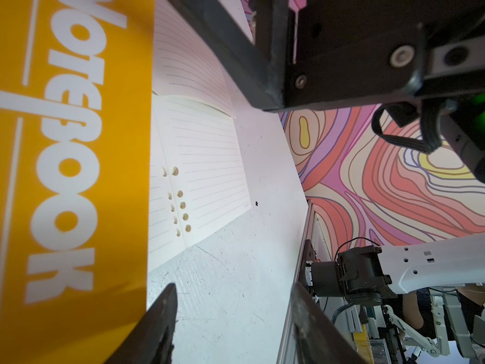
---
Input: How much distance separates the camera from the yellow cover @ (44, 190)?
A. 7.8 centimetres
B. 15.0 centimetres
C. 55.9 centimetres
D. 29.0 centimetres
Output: A
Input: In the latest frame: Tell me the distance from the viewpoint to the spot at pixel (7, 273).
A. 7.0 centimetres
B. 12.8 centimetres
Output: A
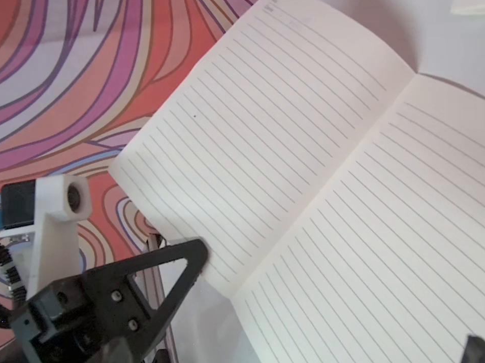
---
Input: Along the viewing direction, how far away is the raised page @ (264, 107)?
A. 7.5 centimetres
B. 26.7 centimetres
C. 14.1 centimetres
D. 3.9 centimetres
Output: B
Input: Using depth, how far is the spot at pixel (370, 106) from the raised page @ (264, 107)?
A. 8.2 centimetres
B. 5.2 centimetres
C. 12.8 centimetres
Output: A
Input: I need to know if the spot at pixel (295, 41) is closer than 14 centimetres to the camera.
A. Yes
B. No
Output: B
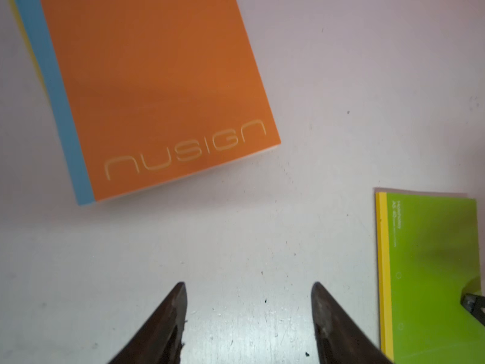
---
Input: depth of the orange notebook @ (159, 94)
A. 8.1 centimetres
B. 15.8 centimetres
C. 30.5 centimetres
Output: B
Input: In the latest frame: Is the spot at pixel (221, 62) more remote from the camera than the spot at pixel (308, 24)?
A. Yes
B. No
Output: B
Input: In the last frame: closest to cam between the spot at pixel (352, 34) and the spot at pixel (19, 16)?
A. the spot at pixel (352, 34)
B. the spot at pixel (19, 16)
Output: B
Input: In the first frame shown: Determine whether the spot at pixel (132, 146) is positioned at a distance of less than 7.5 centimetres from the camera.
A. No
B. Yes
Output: A
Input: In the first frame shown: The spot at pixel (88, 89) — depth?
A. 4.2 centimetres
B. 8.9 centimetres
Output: B
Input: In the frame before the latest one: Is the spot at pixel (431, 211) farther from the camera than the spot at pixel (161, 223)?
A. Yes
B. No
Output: B
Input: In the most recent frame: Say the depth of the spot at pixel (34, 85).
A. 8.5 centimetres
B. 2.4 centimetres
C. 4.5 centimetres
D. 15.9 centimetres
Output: D
